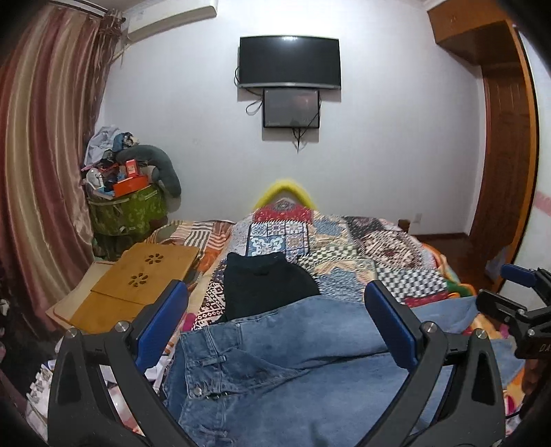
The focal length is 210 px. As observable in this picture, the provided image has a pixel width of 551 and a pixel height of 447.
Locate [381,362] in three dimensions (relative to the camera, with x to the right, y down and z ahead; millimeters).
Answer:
(165, 218, 249)

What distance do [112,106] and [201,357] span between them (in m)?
2.141

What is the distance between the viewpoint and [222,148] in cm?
149.6

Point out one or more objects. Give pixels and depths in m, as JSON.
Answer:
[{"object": "patchwork quilt", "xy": [361, 247], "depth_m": 0.658}, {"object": "jeans", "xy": [292, 348], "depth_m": 0.300}, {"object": "folded black garment", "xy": [265, 289], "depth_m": 0.523}]

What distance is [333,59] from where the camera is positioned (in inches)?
45.25

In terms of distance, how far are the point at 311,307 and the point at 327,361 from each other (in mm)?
125

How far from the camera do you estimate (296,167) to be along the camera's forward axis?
5.096ft

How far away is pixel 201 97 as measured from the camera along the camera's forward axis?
1.334 meters

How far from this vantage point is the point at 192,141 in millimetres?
1469

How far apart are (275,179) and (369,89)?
1.059 metres

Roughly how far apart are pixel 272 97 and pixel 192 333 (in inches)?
56.45

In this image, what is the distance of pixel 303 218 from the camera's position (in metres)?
0.850

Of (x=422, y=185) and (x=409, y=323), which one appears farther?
(x=422, y=185)

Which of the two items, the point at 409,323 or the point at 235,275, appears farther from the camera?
the point at 235,275

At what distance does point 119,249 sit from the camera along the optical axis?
1.409 meters

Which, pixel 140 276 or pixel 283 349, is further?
pixel 140 276

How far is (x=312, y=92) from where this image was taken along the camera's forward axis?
1256mm

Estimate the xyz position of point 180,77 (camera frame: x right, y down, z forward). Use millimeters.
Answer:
(-758, -1157, 1254)
